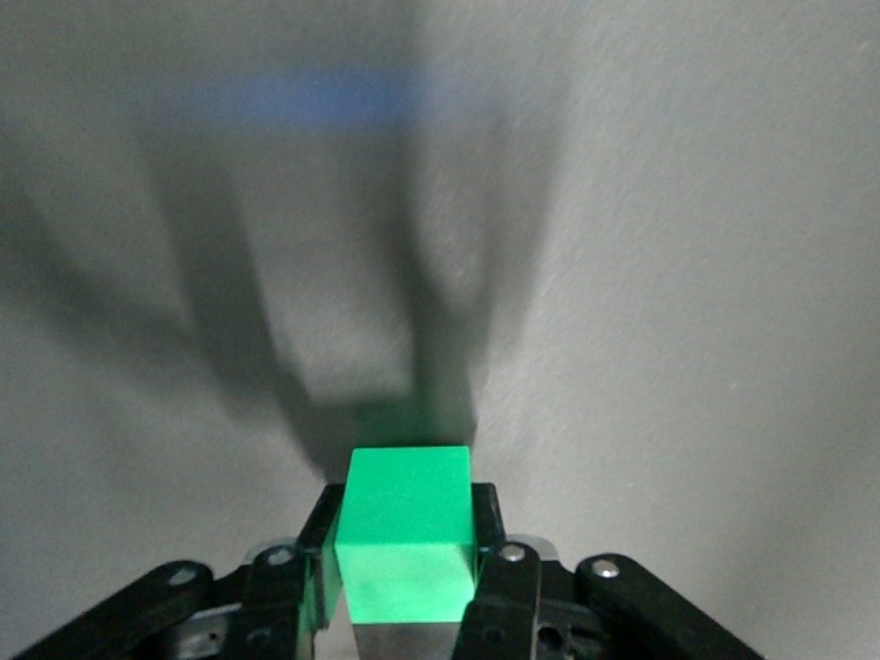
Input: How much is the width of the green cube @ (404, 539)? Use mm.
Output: 34 millimetres.
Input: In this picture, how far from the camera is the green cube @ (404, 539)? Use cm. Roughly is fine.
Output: 13 centimetres.
